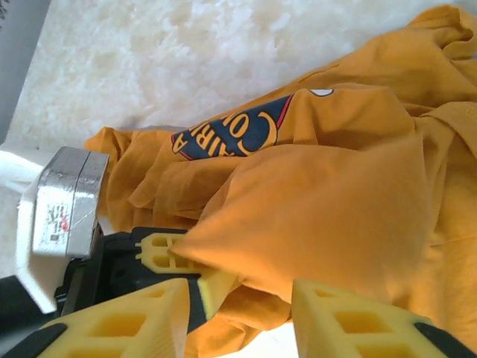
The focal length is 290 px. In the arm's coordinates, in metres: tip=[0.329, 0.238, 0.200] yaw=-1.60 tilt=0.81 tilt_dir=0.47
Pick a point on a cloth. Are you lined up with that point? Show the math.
Cloth: pixel (337, 180)
Where the gripper would land if lowered straight down: (336, 266)
Error right in the image ≈ 0.018 m
Error up in the image ≈ 0.057 m
Image right, in the arm's axes = (cos(yaw), sin(yaw)) = (cos(-1.60), sin(-1.60)) = (-0.029, -1.000)
Image up, in the arm's axes = (-sin(yaw), cos(yaw)) = (1.000, -0.029)
Move = error right × image right + error up × image up = 0.018 × (-0.029, -1.000) + 0.057 × (1.000, -0.029) = (0.056, -0.020) m
Target = tip + move = (0.329, 0.238) + (0.056, -0.020) = (0.385, 0.218) m
Length of the move = √(0.056² + (-0.020)²) = 0.059 m
Lined up (within 0.02 m)? 0.059 ≥ 0.02, so no
